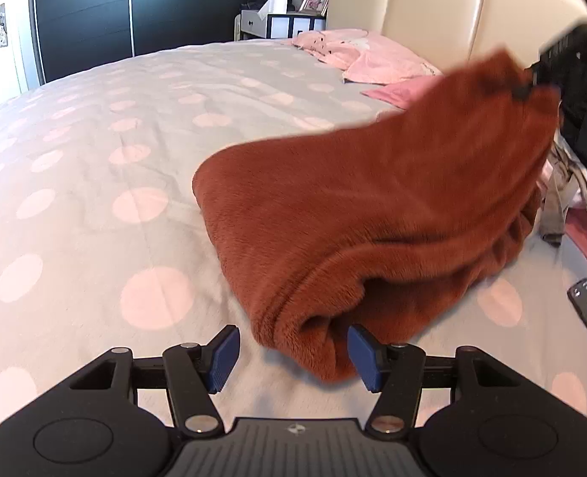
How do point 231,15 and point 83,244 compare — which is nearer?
point 83,244

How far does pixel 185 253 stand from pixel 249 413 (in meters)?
0.172

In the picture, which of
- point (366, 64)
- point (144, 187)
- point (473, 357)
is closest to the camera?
point (473, 357)

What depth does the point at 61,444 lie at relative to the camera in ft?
0.132

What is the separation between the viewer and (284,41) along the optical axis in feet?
4.156

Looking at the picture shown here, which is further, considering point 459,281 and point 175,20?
point 175,20

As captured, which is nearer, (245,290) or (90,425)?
(90,425)

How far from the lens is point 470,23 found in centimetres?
78.0

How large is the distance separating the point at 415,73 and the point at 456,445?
1.070 m

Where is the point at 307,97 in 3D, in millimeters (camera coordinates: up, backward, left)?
(329, -684, -32)

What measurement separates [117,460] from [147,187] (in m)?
0.395

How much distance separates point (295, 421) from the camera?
0.195ft

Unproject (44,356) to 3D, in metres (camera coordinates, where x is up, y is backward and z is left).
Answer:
(-0.101, -0.200, 0.222)

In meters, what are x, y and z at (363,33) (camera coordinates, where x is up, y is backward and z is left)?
(0.902, -1.145, -0.302)

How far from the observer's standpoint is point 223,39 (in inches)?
77.13

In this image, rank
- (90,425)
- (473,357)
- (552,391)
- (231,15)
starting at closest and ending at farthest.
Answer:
(90,425) < (473,357) < (552,391) < (231,15)

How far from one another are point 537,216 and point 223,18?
91.83 inches

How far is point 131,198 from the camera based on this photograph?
367 millimetres

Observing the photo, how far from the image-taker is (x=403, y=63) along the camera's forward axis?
3.010ft

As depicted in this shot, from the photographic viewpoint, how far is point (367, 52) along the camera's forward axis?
932 millimetres

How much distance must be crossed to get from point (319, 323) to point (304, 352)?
0.020 metres

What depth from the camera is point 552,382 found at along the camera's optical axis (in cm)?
21.5

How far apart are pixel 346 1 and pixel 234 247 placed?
161.0 centimetres
